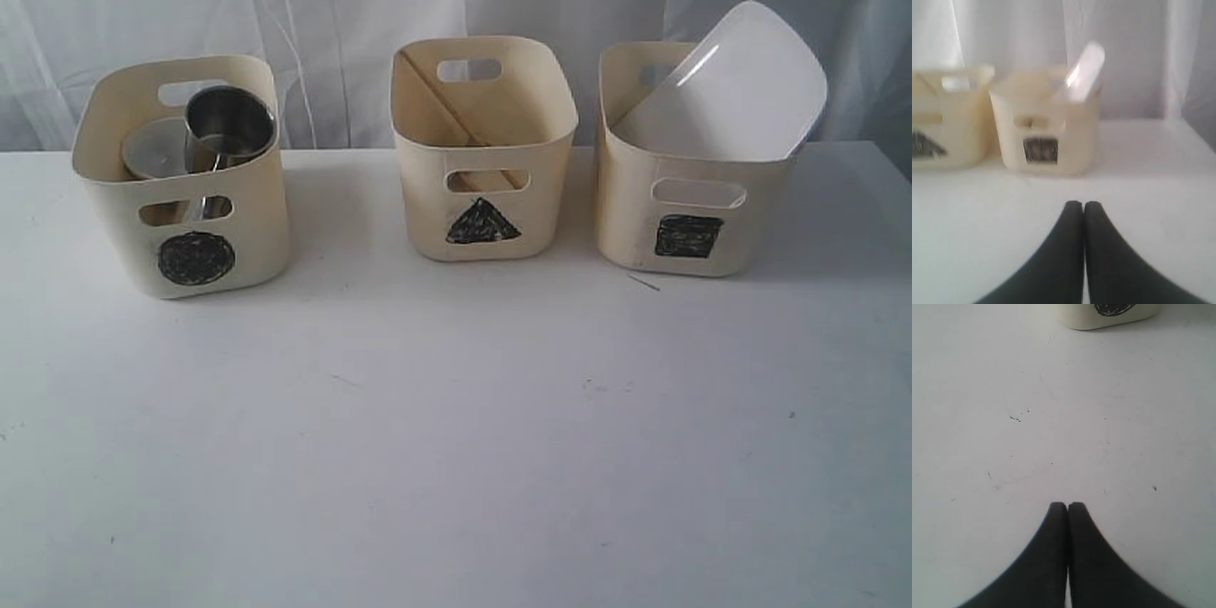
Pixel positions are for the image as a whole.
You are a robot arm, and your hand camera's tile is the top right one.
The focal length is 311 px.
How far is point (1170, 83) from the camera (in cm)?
78.1
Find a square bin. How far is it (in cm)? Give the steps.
Position in the image: (1047, 135)
Opposite edges: (995, 121), (1098, 121)
Apparent size = 1098 − 995 = 103 px
Actual size ≈ 16.2 cm
Depth = focal length × actual size / apparent size = 311 × 16.2 / 103 = 48.9 cm
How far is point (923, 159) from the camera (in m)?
0.53
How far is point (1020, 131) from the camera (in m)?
0.47
